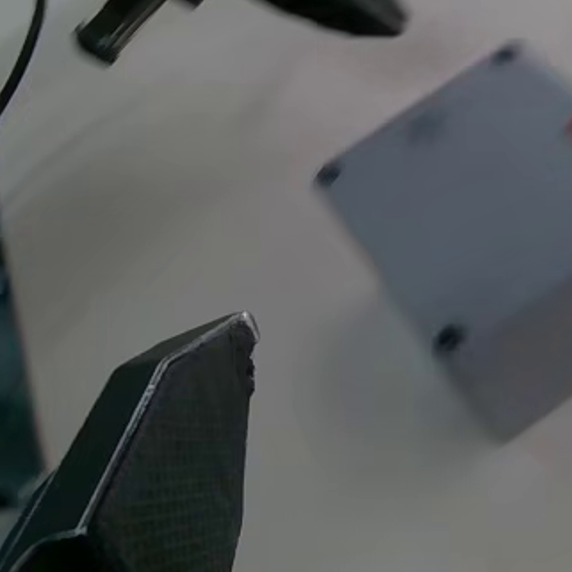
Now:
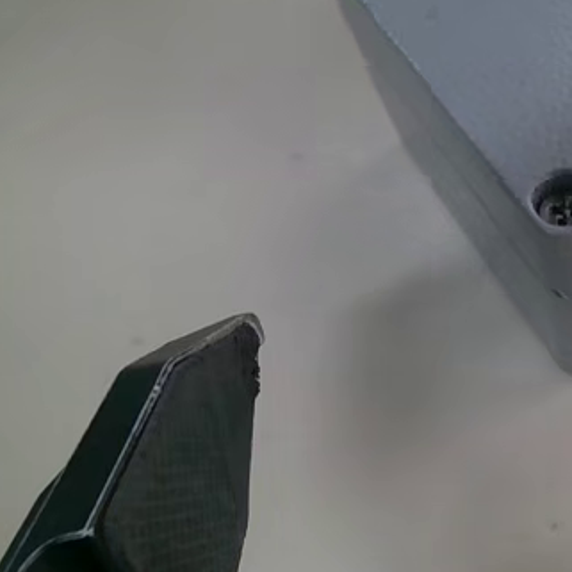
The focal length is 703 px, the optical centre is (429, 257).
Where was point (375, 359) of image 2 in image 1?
[318, 488]
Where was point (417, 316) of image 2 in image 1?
[342, 451]
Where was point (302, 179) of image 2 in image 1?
hidden
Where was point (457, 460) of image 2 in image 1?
[383, 544]
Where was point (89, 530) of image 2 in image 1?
on the gripper
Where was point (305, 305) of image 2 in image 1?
[265, 461]
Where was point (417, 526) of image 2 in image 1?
out of view
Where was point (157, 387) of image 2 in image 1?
on the gripper
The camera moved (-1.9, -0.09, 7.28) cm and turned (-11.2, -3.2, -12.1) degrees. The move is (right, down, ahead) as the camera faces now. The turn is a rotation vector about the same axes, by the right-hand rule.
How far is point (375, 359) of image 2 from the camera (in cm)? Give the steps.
In image 1: (318, 488)
Lens distortion: small
With the camera's turn undone = (318, 488) rotated by (11.2, 3.2, 12.1) degrees = (332, 320)
Shift in x = 332 - 375 = -43 px
Pixels from centre = 332 - 429 = -97 px
Depth = (focal length * move right - pixels from centre * move ahead) / shift = (703 * (-1.9) - (-97) * 7.28) / (-43) = (-1335.7 - (-706.16)) / (-43) = -629.54 / (-43) = 14.6 cm
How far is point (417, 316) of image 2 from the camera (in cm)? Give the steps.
In image 1: (342, 451)
Lens distortion: small
With the camera's turn undone = (342, 451) rotated by (11.2, 3.2, 12.1) degrees = (360, 292)
Shift in x = 360 - 417 = -57 px
Pixels from centre = 360 - 429 = -69 px
Depth = (focal length * move right - pixels from centre * move ahead) / shift = (703 * (-1.9) - (-69) * 7.28) / (-57) = (-1335.7 - (-502.32)) / (-57) = -833.38 / (-57) = 14.6 cm
